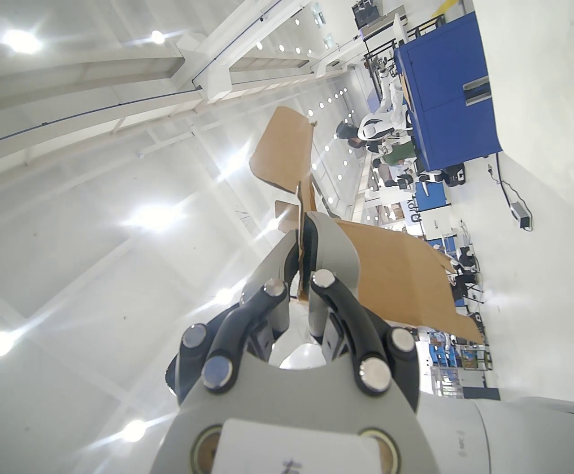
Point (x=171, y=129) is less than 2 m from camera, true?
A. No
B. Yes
A. No
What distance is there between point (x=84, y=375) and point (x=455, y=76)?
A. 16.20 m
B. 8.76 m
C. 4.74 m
C. 4.74 m
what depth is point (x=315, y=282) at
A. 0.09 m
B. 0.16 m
A. 0.09 m
